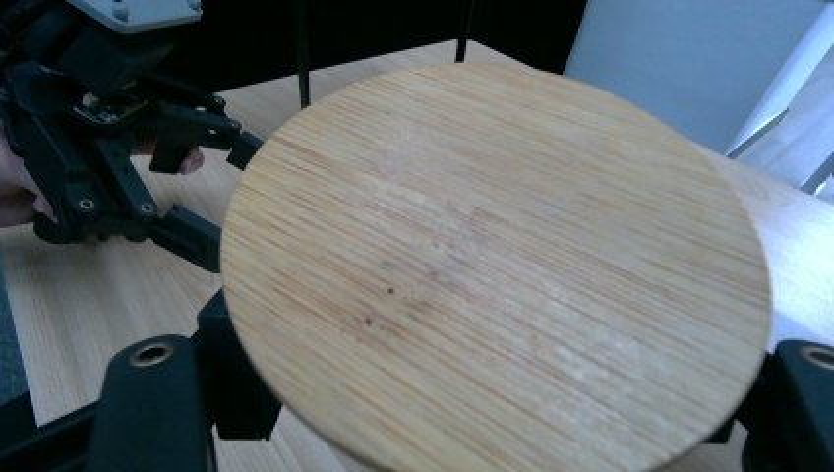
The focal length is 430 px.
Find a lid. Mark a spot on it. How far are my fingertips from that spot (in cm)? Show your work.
Where the fingertips would meet: pixel (449, 260), depth ≈ 11.2 cm
Lid: pixel (492, 266), depth ≈ 6.5 cm
Forward = object depth − fingertip depth = 6.5 − 11.2 = -4.7 cm
Right of the fingertips ≈ 0.3 cm
Down from the fingertips ≈ -0.2 cm
Distance = √(forward² + right² + down²) = √((-4.7)² + 0.3² + (-0.2)²) = 4.7 cm
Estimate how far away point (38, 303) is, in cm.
25.8
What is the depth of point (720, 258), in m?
0.067
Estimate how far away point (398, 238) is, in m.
0.068
